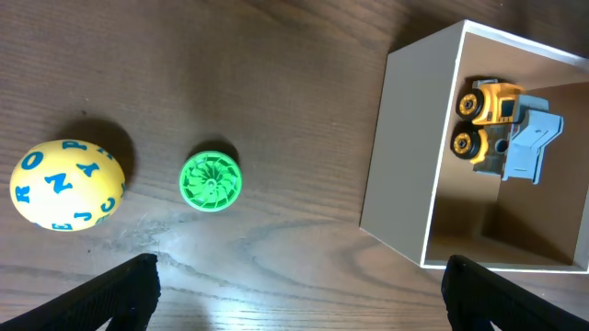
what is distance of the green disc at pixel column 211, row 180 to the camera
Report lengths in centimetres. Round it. Roughly 25 centimetres
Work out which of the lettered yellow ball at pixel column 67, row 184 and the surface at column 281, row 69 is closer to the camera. The lettered yellow ball at pixel column 67, row 184
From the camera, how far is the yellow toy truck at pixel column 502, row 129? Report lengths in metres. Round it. Roughly 0.29 metres
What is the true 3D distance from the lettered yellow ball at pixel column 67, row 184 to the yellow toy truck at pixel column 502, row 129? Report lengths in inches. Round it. Roughly 15 inches
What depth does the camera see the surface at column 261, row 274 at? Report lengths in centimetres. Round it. Roughly 30 centimetres
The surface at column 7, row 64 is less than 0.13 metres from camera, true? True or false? False
